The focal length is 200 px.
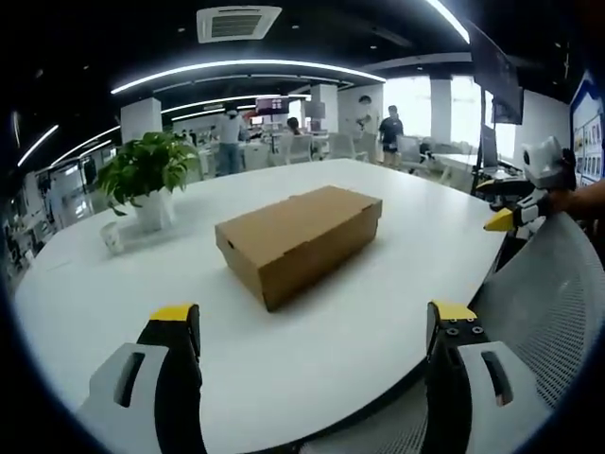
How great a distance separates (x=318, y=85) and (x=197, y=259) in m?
7.107

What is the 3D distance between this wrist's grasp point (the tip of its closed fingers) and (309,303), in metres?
0.180

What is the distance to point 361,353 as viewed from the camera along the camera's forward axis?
0.667 ft

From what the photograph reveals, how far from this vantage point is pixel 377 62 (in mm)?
3952

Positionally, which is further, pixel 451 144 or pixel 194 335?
pixel 451 144

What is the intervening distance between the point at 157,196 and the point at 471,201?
1121mm

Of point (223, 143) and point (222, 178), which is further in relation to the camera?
point (223, 143)

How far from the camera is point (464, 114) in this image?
3237 mm

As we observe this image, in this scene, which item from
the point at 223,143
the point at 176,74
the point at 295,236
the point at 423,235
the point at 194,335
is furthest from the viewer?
the point at 176,74

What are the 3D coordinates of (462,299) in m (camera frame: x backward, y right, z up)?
(-0.248, 0.257, -0.135)

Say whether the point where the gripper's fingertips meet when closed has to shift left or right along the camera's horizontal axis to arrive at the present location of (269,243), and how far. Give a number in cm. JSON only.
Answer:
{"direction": "left", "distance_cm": 5.4}

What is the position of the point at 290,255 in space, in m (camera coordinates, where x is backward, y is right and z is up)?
(-0.259, -0.026, -0.047)

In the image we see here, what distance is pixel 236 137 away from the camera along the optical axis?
2.600m

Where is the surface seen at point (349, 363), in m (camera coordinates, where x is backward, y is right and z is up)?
(-0.192, 0.046, -0.172)

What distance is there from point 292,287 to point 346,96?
25.424 feet

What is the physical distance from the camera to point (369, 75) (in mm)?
4616

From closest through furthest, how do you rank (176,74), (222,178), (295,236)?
(295,236) < (222,178) < (176,74)

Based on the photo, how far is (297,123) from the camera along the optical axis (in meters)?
2.841

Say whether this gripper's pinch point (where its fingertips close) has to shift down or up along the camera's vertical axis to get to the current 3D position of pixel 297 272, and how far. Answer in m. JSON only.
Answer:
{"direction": "down", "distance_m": 0.026}

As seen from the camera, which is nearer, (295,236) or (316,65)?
(295,236)

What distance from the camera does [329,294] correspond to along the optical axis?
301 mm

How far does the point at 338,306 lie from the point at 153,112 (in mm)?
6006

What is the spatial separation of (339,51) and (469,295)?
5.645m

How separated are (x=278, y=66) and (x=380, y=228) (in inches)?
221.03

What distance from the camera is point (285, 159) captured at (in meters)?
3.010

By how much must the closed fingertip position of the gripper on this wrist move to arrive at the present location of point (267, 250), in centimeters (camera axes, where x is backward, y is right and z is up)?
(-13.6, -5.5, 1.0)

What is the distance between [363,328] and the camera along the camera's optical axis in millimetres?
238
